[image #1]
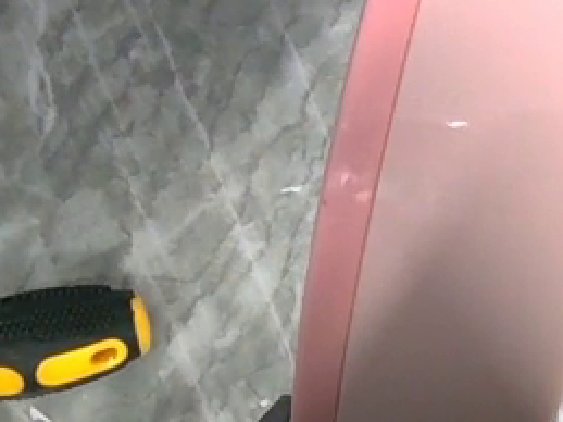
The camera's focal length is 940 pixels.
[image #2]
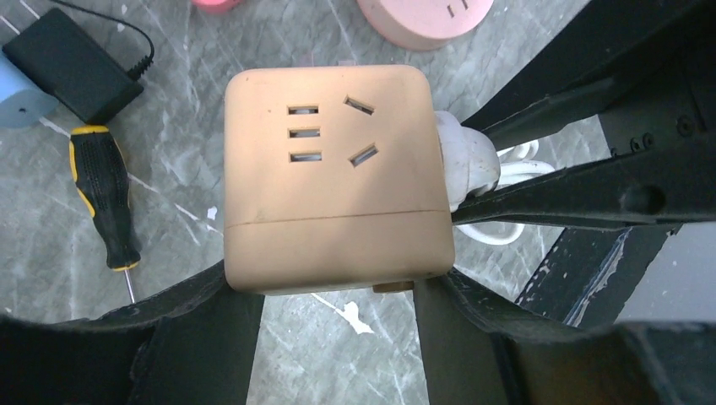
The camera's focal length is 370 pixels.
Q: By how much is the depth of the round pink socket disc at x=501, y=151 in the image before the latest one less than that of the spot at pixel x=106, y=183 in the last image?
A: 4.5 inches
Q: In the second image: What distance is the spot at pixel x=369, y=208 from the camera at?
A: 3.5 inches
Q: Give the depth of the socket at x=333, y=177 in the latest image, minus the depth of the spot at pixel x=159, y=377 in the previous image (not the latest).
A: -7.3 inches
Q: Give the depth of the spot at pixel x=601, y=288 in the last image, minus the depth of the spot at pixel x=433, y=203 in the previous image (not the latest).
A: 10.5 inches
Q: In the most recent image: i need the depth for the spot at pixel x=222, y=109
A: 9.3 inches
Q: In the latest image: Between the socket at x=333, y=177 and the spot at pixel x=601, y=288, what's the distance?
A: 14.6 inches
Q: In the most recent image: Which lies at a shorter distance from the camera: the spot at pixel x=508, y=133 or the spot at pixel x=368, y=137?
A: the spot at pixel x=368, y=137
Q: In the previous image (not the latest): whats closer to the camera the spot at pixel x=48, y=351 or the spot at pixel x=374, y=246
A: the spot at pixel x=374, y=246
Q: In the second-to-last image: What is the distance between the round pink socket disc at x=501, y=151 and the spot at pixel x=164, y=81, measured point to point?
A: 7.8 inches
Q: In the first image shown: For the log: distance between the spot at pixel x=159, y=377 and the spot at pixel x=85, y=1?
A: 4.1 inches
